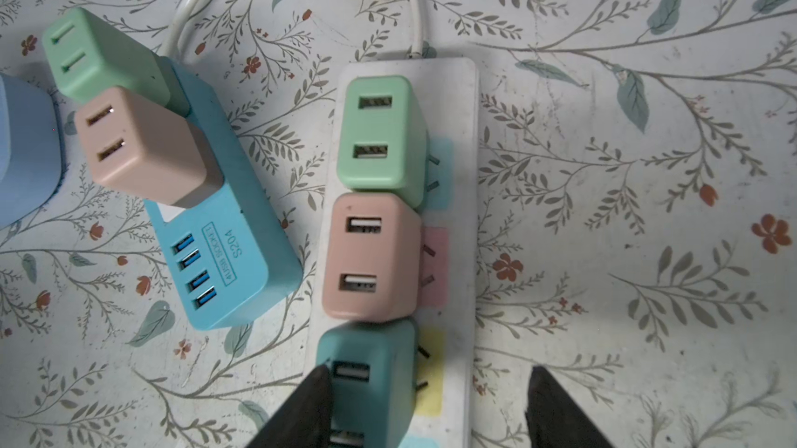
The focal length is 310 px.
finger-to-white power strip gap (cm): 7.0
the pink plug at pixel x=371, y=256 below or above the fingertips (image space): above
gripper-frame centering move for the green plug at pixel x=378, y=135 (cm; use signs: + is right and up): (-1.7, +5.8)
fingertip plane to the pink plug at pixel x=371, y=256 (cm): 2.4
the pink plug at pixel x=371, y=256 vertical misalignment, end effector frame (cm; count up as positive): +2.7
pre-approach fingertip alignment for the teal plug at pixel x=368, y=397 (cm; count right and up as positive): (-1.8, -0.5)
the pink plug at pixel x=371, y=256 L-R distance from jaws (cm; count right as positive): -1.8
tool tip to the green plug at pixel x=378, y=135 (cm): 7.7
